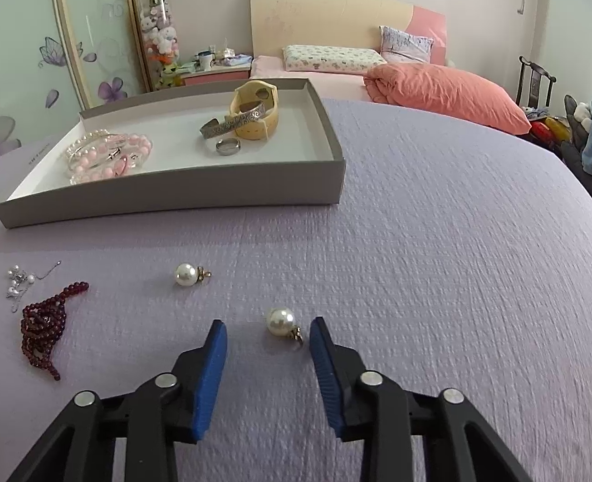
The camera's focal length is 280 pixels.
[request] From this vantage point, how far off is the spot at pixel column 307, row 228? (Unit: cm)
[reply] about 17.5 cm
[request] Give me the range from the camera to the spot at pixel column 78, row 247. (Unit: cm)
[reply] about 15.8 cm
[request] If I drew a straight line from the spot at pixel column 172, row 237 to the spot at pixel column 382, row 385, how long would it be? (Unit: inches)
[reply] about 5.8 in
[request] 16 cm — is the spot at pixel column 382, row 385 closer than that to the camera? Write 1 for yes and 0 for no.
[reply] 1
